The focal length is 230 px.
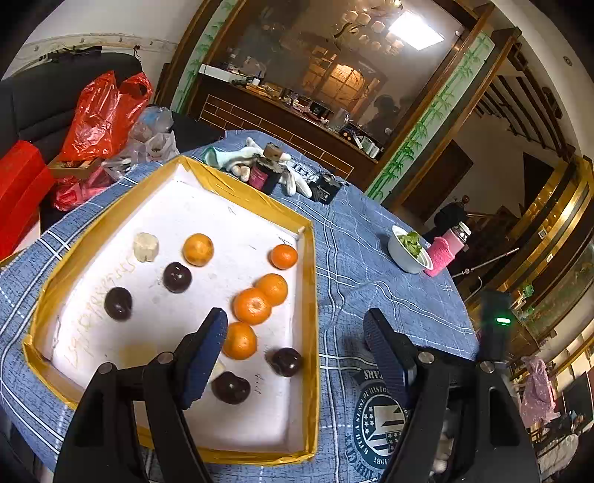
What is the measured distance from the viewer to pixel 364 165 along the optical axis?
123.1 centimetres

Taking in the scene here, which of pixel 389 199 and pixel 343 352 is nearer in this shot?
pixel 343 352

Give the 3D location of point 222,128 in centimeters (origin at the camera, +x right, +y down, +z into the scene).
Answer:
(-43.2, -71.2, 115.8)

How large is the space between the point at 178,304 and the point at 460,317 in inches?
27.44

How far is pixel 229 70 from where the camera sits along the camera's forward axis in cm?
101.1

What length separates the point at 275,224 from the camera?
353mm

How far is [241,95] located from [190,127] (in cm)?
33.7

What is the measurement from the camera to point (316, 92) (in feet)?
3.780

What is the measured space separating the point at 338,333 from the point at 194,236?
0.677 ft

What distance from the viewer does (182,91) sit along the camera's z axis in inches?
45.18

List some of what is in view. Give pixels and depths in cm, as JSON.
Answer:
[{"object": "pink bottle", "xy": [444, 253], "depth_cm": 55.0}]

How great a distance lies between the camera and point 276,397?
177 mm

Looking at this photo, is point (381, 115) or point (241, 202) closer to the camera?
point (241, 202)

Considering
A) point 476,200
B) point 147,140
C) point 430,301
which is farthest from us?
point 476,200

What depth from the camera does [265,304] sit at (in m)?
0.214

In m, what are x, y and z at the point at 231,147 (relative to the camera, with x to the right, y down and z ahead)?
(-0.151, -0.239, 0.480)

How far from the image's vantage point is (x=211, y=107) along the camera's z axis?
3.583ft

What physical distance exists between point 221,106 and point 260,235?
1.166 m
